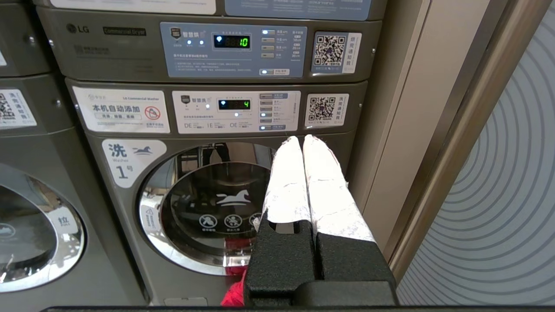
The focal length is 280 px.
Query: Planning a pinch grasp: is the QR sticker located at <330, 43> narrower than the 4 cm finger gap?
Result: Nope.
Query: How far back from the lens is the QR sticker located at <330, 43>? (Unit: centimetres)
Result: 58 cm.
